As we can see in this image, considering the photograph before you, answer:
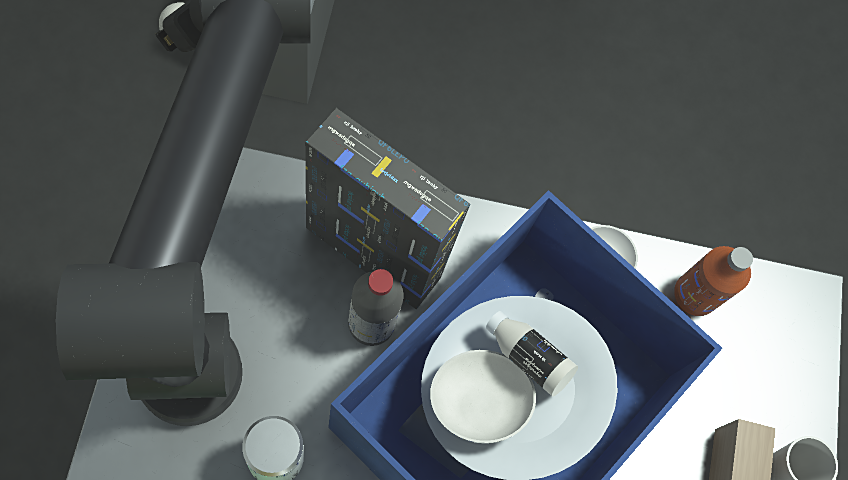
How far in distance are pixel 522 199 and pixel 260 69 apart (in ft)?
4.82

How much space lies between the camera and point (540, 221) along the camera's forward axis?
1.36m

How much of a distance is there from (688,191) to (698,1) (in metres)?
0.58

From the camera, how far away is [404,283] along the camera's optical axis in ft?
4.39

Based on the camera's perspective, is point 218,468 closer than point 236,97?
No

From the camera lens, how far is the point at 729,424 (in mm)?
1338

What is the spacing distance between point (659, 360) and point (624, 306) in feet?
0.34

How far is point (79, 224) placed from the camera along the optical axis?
90.35 inches

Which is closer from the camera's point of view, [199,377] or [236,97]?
[236,97]

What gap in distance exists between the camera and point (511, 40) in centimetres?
259.5

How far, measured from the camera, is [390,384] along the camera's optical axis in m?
1.36

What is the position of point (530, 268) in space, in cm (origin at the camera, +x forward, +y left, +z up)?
(143.7, -15.6, -4.2)

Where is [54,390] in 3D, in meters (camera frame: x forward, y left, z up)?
(2.159, 0.811, -0.330)

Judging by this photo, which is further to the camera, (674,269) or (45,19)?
(45,19)

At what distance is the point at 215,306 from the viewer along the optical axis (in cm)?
137.0

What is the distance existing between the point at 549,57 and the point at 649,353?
1.35 m

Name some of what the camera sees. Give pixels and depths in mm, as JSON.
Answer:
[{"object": "box", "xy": [379, 206], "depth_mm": 1170}]

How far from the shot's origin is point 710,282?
1.34m
